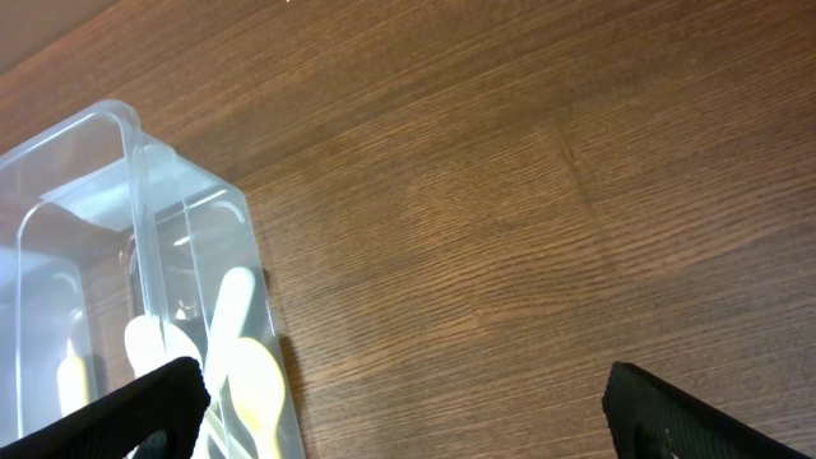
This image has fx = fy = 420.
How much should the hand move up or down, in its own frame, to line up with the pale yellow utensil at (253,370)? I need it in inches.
Shift 4.0 in down.
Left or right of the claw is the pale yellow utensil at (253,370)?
Left, judging by the image.
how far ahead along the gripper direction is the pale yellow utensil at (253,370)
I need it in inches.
Something like 4.3 in.
